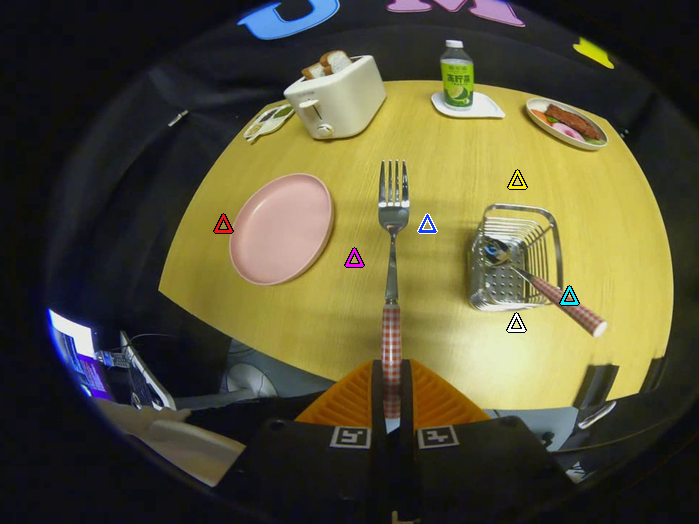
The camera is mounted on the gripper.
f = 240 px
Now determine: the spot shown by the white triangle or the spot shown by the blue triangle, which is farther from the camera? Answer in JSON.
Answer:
{"result": "spot shown by the blue triangle"}
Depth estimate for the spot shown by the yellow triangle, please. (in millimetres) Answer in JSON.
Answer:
{"result_mm": 275}
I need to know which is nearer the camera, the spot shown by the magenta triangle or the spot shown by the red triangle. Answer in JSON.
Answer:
{"result": "spot shown by the magenta triangle"}
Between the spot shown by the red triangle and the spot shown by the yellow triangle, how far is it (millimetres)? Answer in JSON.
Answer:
{"result_mm": 561}
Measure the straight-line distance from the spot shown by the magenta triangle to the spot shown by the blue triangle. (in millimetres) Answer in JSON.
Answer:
{"result_mm": 111}
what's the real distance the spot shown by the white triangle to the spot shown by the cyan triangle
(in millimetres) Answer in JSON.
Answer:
{"result_mm": 88}
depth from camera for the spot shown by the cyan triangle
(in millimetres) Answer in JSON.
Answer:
{"result_mm": 200}
